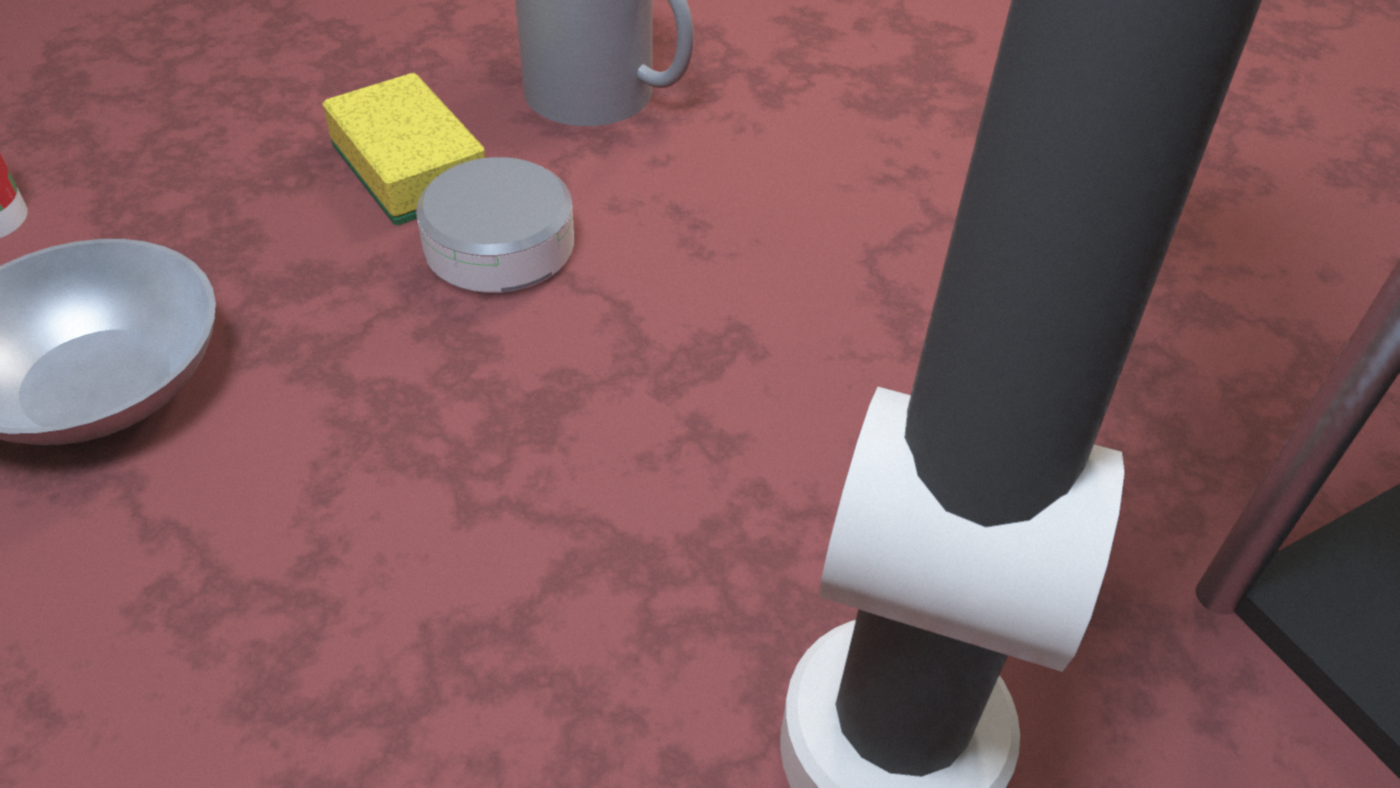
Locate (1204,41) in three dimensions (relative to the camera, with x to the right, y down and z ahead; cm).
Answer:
(10.5, -7.3, 24.3)

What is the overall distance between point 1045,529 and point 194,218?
0.55m

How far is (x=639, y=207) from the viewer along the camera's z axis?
69.6 cm

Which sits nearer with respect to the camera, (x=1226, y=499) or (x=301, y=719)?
(x=301, y=719)

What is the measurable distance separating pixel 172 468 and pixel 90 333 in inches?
4.24

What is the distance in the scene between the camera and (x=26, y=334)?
0.59 meters

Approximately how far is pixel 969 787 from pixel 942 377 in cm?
18.8

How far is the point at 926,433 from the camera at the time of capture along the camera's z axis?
31.9 cm

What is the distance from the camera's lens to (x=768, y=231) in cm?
68.4

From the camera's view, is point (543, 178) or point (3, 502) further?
point (543, 178)

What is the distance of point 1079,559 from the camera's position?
314mm

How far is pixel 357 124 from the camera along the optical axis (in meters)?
0.69

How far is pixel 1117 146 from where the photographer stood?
10.04 inches

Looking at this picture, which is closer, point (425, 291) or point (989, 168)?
point (989, 168)

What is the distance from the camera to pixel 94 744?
1.500 feet

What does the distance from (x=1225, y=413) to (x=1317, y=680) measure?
157 mm

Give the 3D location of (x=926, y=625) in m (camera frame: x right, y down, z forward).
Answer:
(0.067, 0.068, 0.342)
